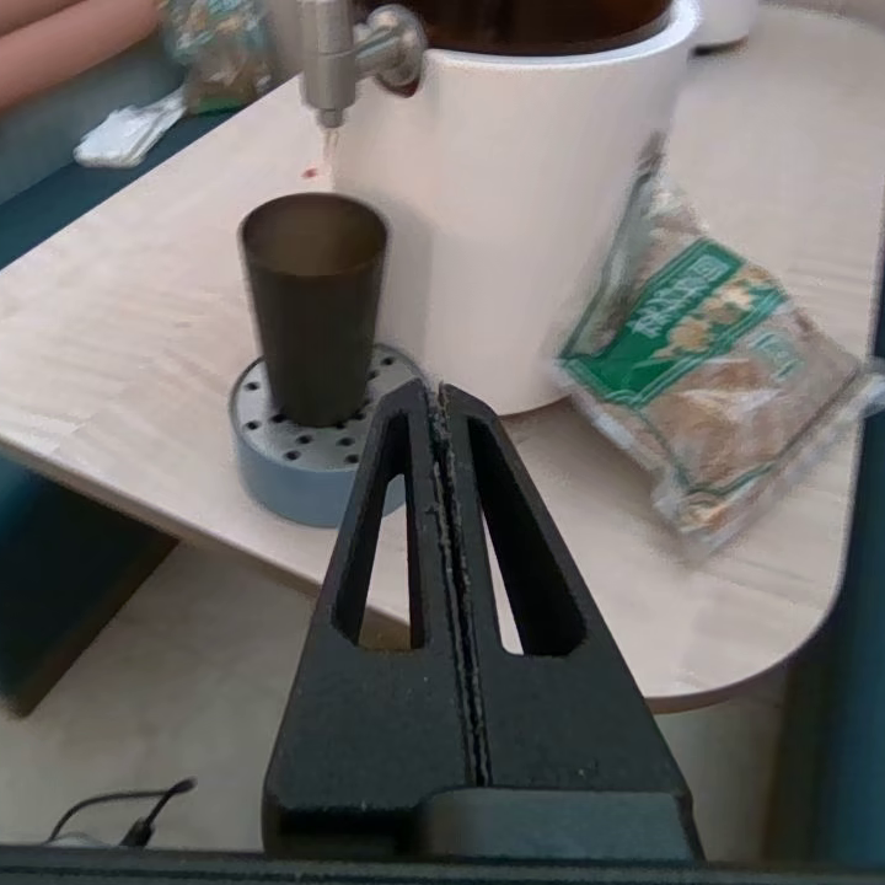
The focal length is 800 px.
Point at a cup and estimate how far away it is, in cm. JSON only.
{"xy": [314, 235], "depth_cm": 42.3}
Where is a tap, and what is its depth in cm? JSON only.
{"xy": [347, 57], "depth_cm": 35.0}
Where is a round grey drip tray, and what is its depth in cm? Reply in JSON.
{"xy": [298, 462], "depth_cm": 44.2}
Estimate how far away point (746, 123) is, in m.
0.85
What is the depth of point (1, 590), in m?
0.93
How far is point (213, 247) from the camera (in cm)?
67.1
